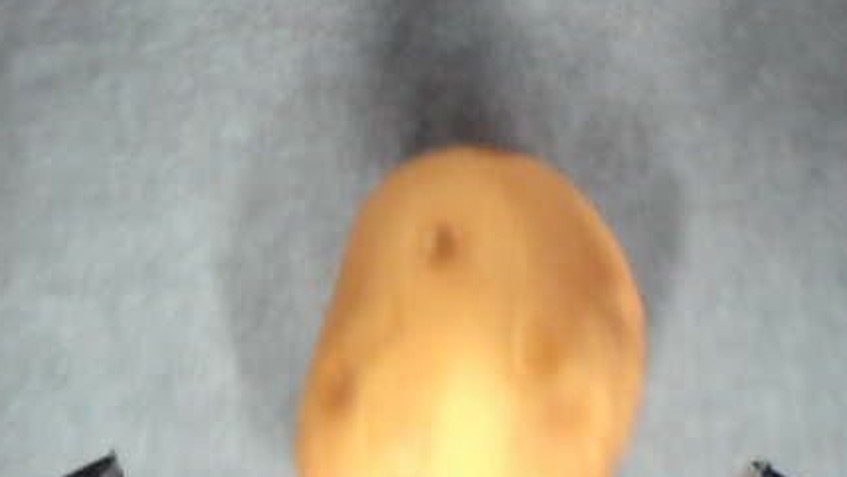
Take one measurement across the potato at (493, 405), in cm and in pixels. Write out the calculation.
Physical size ≈ 6.4 cm
Opposite edges: (315, 352), (622, 445)
Size in the image = sqrt((622 - 315)^2 + (445 - 352)^2) = 321 px
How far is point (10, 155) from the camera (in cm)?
22.0
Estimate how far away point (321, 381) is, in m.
0.179
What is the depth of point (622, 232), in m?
0.204
